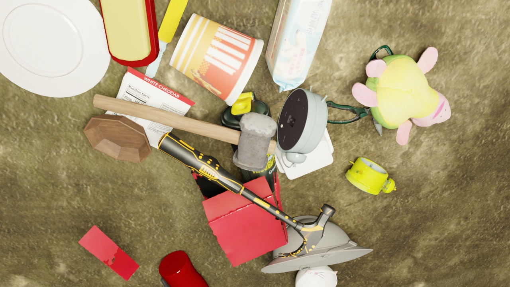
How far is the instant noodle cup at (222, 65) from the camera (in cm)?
61.8
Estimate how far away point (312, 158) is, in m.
0.756
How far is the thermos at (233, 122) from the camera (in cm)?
73.0
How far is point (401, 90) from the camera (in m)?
0.656
